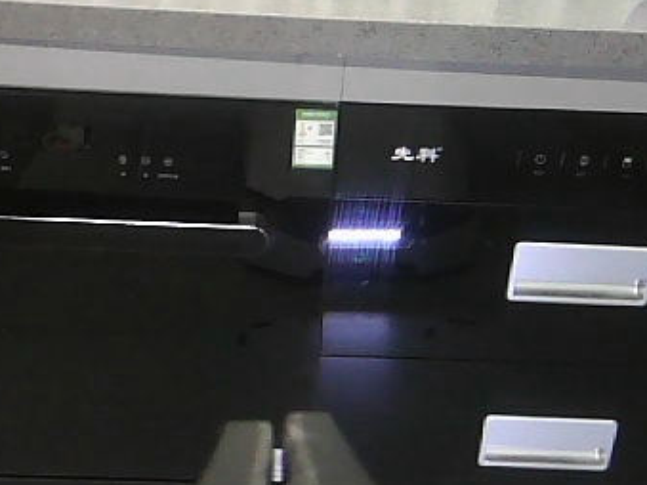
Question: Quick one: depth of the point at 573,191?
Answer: It's roughly 41.8 in from the lens.

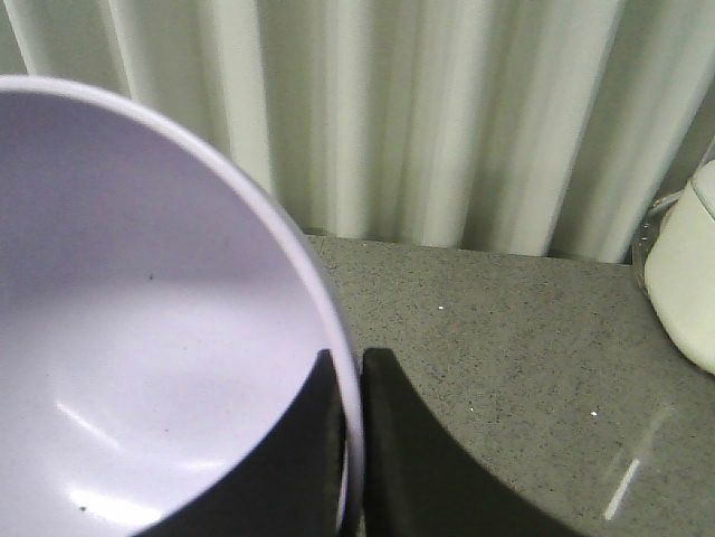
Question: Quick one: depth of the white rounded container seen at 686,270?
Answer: It's roughly 23.2 in from the lens.

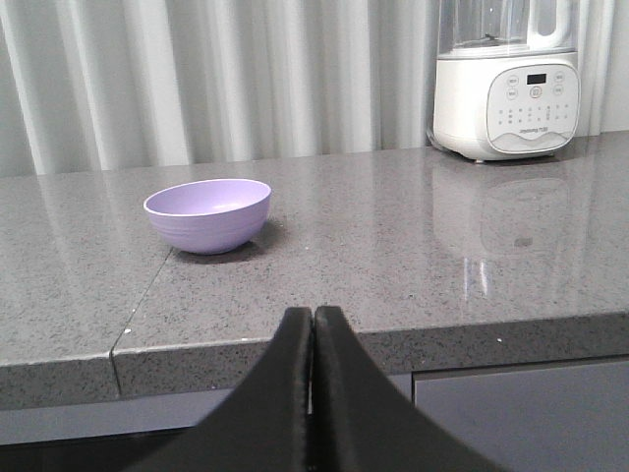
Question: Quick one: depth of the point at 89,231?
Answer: It's roughly 24.7 in from the lens.

